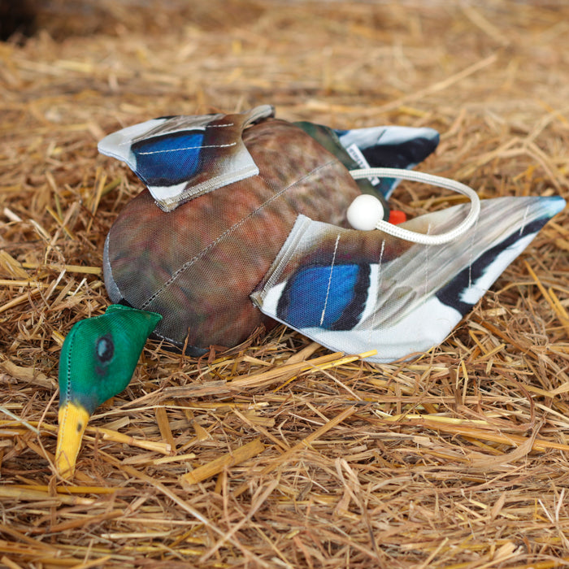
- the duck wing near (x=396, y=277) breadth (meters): 0.08
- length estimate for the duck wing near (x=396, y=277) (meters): 0.21
